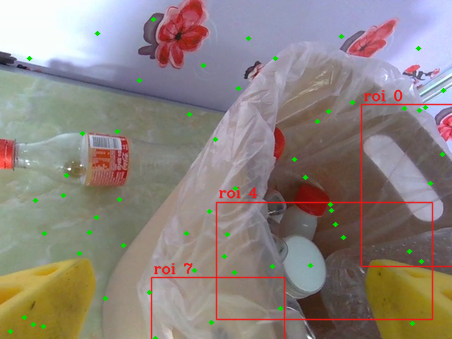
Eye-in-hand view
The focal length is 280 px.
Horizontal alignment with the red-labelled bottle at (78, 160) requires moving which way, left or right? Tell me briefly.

Hmm, left.

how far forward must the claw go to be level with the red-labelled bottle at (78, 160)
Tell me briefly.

Something like 20.1 cm.

